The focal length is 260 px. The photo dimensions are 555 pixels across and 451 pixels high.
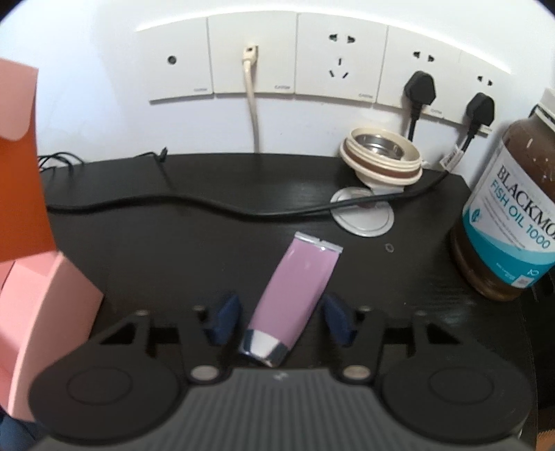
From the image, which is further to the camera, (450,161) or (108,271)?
(450,161)

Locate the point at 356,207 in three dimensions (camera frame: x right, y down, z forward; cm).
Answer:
(6.9, -2.6, 22.0)

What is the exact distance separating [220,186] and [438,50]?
26.7 cm

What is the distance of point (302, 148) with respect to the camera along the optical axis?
281 millimetres

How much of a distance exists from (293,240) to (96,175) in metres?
0.27

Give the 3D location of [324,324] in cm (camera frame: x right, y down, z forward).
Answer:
(2.9, 5.6, 15.6)

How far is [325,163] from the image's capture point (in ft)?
0.87

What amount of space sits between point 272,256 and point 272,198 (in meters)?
0.06

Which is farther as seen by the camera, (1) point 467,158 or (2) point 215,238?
(1) point 467,158

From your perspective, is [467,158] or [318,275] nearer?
[318,275]

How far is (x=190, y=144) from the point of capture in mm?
286

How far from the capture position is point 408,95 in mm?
205

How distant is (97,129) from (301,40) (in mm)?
284

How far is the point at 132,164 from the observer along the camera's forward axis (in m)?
0.27

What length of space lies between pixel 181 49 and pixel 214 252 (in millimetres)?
209

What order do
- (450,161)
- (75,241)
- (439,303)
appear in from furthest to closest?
(450,161) → (75,241) → (439,303)

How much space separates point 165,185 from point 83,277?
0.447 ft

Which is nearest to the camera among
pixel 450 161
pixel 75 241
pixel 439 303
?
pixel 439 303

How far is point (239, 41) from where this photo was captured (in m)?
0.19

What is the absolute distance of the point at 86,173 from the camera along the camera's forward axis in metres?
0.27

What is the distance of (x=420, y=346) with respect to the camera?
0.210ft

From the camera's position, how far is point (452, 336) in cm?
6.6

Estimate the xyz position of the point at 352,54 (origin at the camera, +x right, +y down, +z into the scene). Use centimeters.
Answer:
(7.0, -17.3, 19.3)
